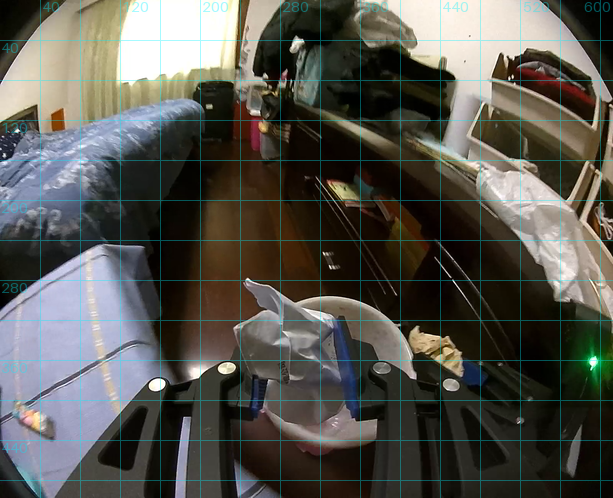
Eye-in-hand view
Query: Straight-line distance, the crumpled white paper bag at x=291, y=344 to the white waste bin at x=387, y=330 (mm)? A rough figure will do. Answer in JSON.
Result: {"answer_mm": 299}
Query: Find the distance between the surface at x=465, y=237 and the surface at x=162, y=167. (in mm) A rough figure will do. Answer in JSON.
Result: {"answer_mm": 1094}
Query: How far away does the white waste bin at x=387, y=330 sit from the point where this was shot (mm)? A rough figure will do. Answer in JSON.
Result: {"answer_mm": 336}
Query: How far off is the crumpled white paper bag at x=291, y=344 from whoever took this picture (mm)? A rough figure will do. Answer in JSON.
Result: {"answer_mm": 78}
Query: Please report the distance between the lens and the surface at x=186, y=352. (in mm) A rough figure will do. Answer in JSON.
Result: {"answer_mm": 663}
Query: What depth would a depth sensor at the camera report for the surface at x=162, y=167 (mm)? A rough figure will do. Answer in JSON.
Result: {"answer_mm": 843}
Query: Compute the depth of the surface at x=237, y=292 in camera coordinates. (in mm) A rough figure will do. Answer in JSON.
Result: {"answer_mm": 888}
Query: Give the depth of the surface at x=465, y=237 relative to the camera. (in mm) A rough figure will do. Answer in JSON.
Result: {"answer_mm": 284}
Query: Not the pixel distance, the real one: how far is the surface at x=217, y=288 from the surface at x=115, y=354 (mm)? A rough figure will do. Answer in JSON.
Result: {"answer_mm": 744}
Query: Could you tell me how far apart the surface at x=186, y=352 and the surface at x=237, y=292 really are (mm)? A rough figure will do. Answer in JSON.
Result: {"answer_mm": 315}
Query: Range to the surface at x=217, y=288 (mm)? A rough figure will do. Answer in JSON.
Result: {"answer_mm": 883}
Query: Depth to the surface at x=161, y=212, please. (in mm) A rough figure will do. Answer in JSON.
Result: {"answer_mm": 1203}
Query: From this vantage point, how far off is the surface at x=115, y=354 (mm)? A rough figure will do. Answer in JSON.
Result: {"answer_mm": 157}
